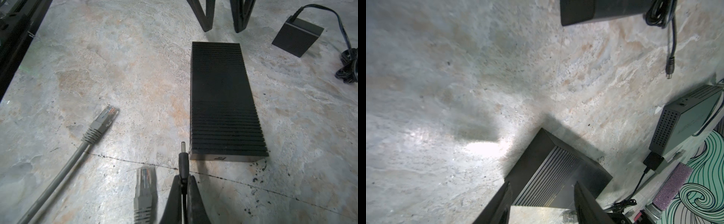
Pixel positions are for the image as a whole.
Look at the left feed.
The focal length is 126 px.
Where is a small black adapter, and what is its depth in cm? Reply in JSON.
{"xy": [296, 36], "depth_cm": 18.9}
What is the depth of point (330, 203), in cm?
11.4
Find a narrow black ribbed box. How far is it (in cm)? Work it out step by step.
Position in the image: (223, 101)
Edge pixels: (190, 101), (254, 102)
Size in the image = √((254 - 190)² + (102 - 101)²) = 64 px
Real size ≈ 6.7 cm
Distance = focal length × real size / size in the image = 126 × 6.7 / 64 = 13.2 cm
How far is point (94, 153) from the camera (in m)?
0.13
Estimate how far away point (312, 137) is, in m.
0.14
